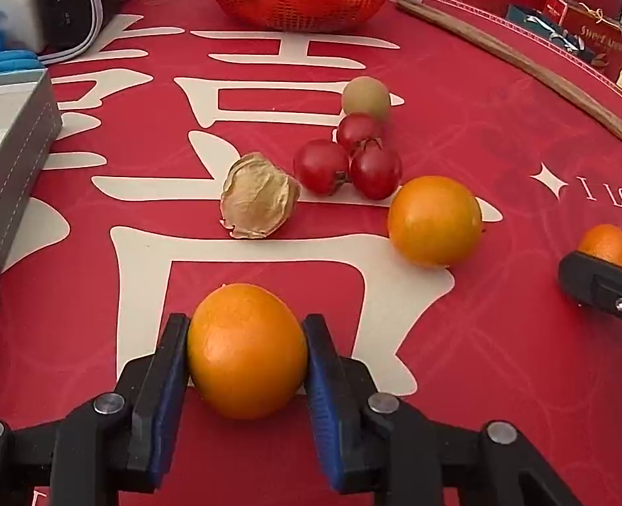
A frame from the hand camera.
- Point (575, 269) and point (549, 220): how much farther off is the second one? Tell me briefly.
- Looks like 1.5 inches.
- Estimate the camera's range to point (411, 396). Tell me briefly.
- Roughly 4.9 inches.
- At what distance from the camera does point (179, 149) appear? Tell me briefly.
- The camera is 7.0 inches from point (179, 149).
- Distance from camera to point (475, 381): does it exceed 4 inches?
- yes
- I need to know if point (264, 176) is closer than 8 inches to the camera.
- yes
